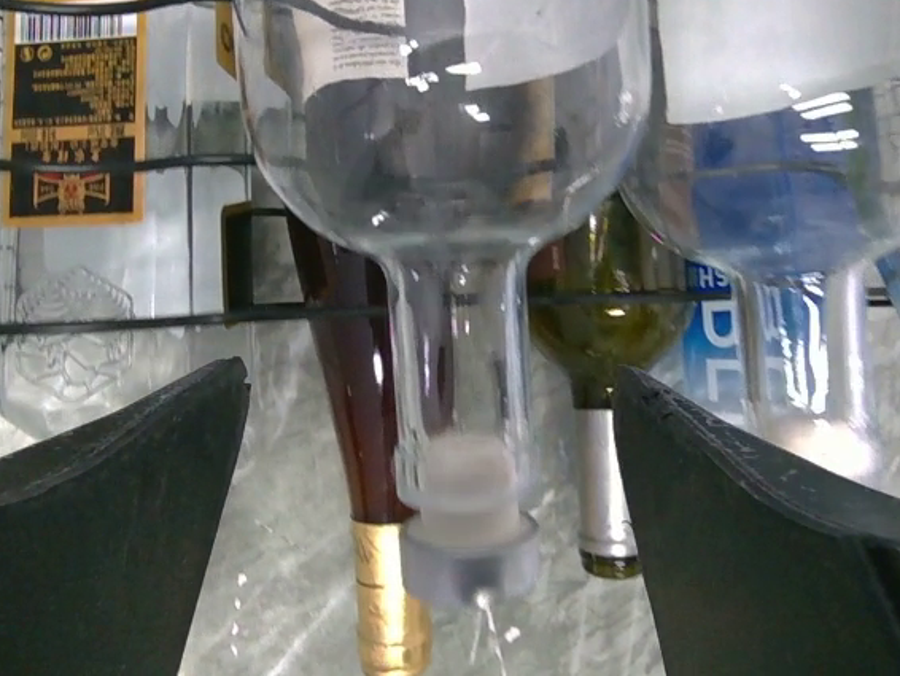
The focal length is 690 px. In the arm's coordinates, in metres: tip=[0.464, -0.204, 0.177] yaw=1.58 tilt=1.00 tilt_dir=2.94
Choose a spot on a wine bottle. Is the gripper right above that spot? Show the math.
Wine bottle: at (342, 279)
Going straight down, the gripper lands at: (421, 378)
Gap right in the image ≈ -0.005 m
Gap up in the image ≈ 0.032 m
Image right, in the arm's axes = (cos(yaw), sin(yaw)) = (cos(1.58), sin(1.58)) = (-0.009, 1.000)
Image up, in the arm's axes = (-sin(yaw), cos(yaw)) = (-1.000, -0.009)
Move = gap right × image right + gap up × image up = -0.005 × (-0.009, 1.000) + 0.032 × (-1.000, -0.009) = (-0.032, -0.005) m
Target = tip + move = (0.464, -0.204) + (-0.032, -0.005) = (0.432, -0.209) m
Length of the move = √((-0.032)² + (-0.005)²) = 0.032 m
Lined up (within 0.02 m)? 0.032 ≥ 0.02, so no
